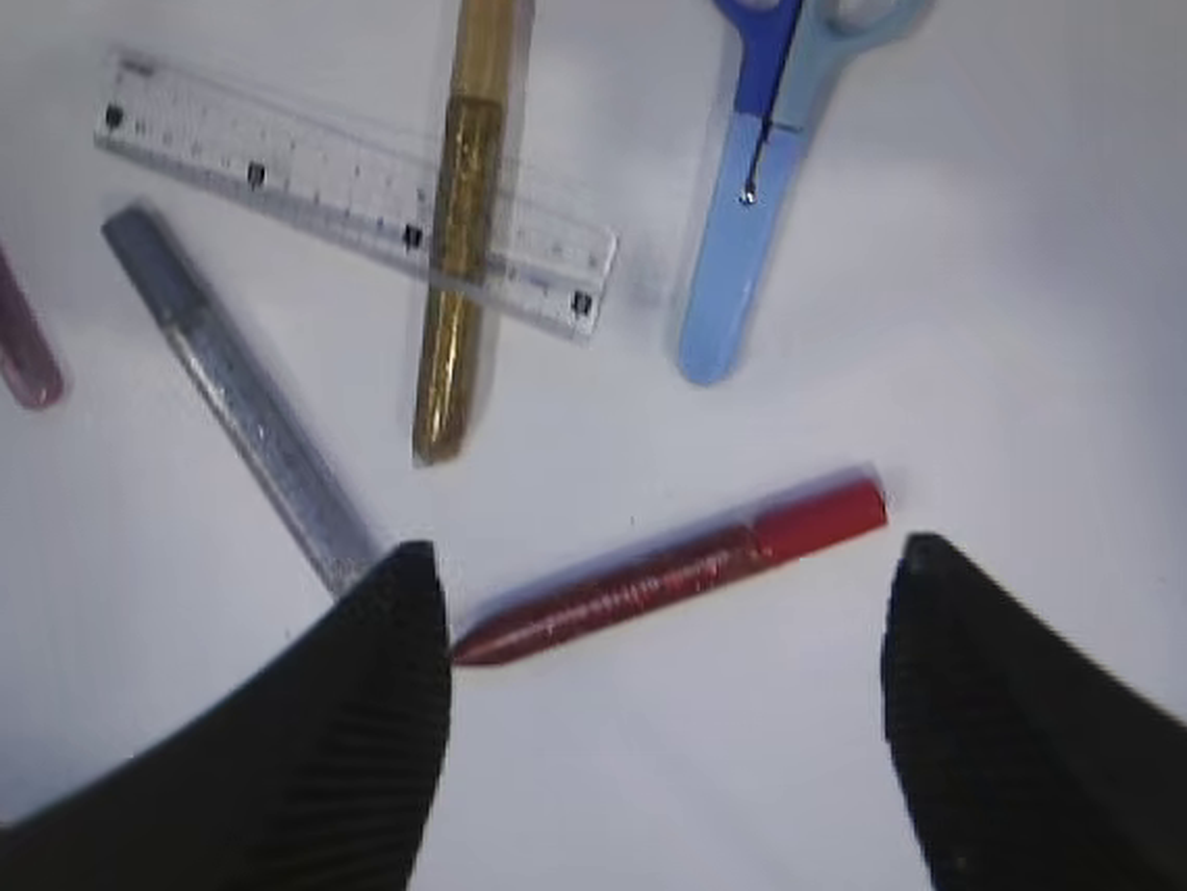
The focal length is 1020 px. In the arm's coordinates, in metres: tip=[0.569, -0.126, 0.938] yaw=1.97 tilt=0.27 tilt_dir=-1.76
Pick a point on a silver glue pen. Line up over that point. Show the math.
Silver glue pen: pixel (246, 398)
Spot straight below the gripper: (780, 296)
Offset right in the picture ≈ -0.147 m
Offset up in the picture ≈ -0.035 m
Picture right, in the arm's axes = (cos(yaw), sin(yaw)) = (cos(1.97), sin(1.97)) = (-0.389, 0.921)
Picture up, in the arm's axes = (-sin(yaw), cos(yaw)) = (-0.921, -0.389)
Move = offset right · picture right + offset up · picture up = -0.147 · (-0.389, 0.921) + (-0.035) · (-0.921, -0.389) = (0.089, -0.122) m
Target = tip + move = (0.569, -0.126) + (0.089, -0.122) = (0.658, -0.248) m
Distance to move = √(0.089² + (-0.122)²) = 0.151 m
Already lined up (within 0.02 m)? 0.151 ≥ 0.02, so no
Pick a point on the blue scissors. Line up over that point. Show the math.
Blue scissors: pixel (775, 123)
Spot straight below the gripper: (780, 296)
Offset right in the picture ≈ -0.002 m
Offset up in the picture ≈ 0.043 m
Picture right, in the arm's axes = (cos(yaw), sin(yaw)) = (cos(1.97), sin(1.97)) = (-0.389, 0.921)
Picture up, in the arm's axes = (-sin(yaw), cos(yaw)) = (-0.921, -0.389)
Move = offset right · picture right + offset up · picture up = -0.002 · (-0.389, 0.921) + 0.043 · (-0.921, -0.389) = (-0.039, -0.019) m
Target = tip + move = (0.569, -0.126) + (-0.039, -0.019) = (0.530, -0.145) m
Distance to move = √((-0.039)² + (-0.019)²) = 0.043 m
Already lined up (within 0.02 m)? 0.043 ≥ 0.02, so no
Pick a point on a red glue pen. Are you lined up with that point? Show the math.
Red glue pen: pixel (671, 567)
Spot straight below the gripper: (780, 296)
Offset right in the picture ≈ -0.025 m
Offset up in the picture ≈ -0.071 m
Picture right, in the arm's axes = (cos(yaw), sin(yaw)) = (cos(1.97), sin(1.97)) = (-0.389, 0.921)
Picture up, in the arm's axes = (-sin(yaw), cos(yaw)) = (-0.921, -0.389)
Move = offset right · picture right + offset up · picture up = -0.025 · (-0.389, 0.921) + (-0.071) · (-0.921, -0.389) = (0.075, 0.005) m
Target = tip + move = (0.569, -0.126) + (0.075, 0.005) = (0.644, -0.121) m
Distance to move = √(0.075² + 0.005²) = 0.075 m
Lined up (within 0.02 m)? 0.075 ≥ 0.02, so no
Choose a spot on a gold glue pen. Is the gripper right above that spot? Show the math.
Gold glue pen: pixel (463, 205)
Spot straight below the gripper: (780, 296)
Offset right in the picture ≈ -0.082 m
Offset up in the picture ≈ 0.022 m
Picture right, in the arm's axes = (cos(yaw), sin(yaw)) = (cos(1.97), sin(1.97)) = (-0.389, 0.921)
Picture up, in the arm's axes = (-sin(yaw), cos(yaw)) = (-0.921, -0.389)
Move = offset right · picture right + offset up · picture up = -0.082 · (-0.389, 0.921) + 0.022 · (-0.921, -0.389) = (0.012, -0.084) m
Target = tip + move = (0.569, -0.126) + (0.012, -0.084) = (0.581, -0.210) m
Distance to move = √(0.012² + (-0.084)²) = 0.085 m
Lined up (within 0.02 m)? 0.085 ≥ 0.02, so no
